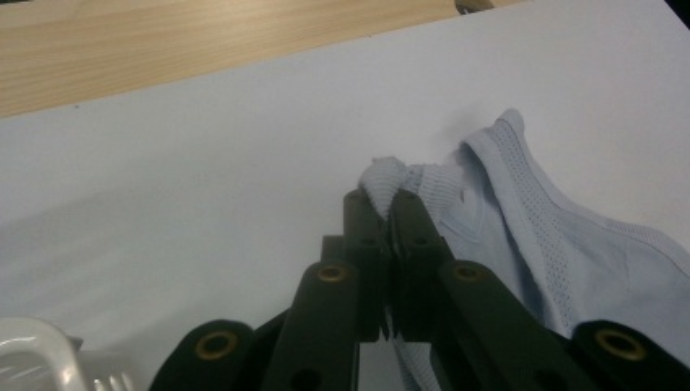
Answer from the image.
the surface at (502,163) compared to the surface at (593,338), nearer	the surface at (593,338)
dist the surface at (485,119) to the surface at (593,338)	24.5 cm
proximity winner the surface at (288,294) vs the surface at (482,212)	the surface at (288,294)
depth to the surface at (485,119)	27.7 cm
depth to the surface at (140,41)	24.3 cm
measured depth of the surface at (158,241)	18.6 cm
